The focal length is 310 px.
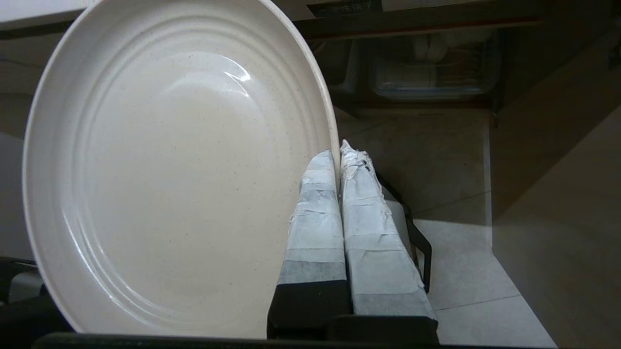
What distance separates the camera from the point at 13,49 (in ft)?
1.27

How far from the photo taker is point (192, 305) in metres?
0.17

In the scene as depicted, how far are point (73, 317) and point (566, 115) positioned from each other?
1.888ft

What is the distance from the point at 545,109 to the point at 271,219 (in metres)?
0.54

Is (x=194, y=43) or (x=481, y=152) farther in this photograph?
(x=481, y=152)

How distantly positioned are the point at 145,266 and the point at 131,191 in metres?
0.05

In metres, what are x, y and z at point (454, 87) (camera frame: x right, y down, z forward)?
(0.356, -0.223, 0.776)

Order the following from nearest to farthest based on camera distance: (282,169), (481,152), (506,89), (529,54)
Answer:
(282,169)
(529,54)
(506,89)
(481,152)

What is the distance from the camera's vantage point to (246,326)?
6.20 inches

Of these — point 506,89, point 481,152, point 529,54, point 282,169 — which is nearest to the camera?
point 282,169

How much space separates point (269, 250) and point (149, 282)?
3.11 inches

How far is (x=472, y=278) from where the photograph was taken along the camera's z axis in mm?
1035

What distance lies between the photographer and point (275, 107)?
159 mm

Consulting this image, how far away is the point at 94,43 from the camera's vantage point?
0.559ft

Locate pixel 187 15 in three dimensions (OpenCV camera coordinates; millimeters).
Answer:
(-68, -87, 166)

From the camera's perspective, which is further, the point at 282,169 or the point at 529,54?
the point at 529,54

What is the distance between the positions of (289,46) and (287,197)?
0.241 ft

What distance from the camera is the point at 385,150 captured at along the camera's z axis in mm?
1115

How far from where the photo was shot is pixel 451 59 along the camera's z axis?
2.530 ft

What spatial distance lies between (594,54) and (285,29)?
403 mm

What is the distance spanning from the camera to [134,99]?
0.18 m

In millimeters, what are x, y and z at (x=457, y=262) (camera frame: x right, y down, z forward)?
(489, 295, 1049)

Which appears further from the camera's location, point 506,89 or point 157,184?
point 506,89
